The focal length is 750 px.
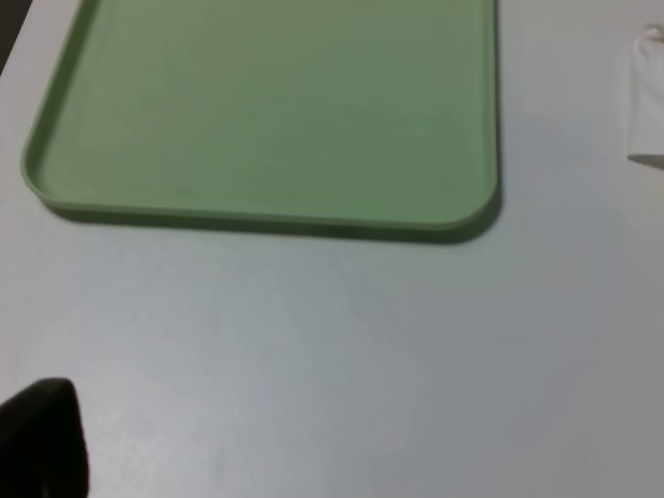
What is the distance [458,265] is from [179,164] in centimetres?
16.6

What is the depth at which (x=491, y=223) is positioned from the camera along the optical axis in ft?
1.324

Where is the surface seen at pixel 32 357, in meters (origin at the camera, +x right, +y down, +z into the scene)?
(-0.144, 0.052, 0.374)

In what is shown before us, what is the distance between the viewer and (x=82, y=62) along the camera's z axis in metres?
0.472

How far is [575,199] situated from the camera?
1.310ft

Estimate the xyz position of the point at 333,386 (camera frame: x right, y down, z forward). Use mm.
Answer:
(1, 65, 362)

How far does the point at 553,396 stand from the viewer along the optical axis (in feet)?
1.161

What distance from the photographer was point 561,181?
1.329ft

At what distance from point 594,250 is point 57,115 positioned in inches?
12.34

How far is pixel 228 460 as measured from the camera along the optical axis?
346 mm

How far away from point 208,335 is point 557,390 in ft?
0.558

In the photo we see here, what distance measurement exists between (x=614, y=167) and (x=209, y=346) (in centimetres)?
23.6

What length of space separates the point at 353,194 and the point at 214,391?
0.130m

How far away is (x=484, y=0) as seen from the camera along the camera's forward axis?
490mm

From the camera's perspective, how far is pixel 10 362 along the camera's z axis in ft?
1.223

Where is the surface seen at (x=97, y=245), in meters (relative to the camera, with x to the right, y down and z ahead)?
(-0.124, -0.002, 0.407)

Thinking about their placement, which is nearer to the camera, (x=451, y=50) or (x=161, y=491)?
(x=161, y=491)

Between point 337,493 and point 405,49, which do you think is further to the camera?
point 405,49

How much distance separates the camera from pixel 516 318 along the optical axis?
1.230 feet

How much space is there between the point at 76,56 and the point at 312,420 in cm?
27.6
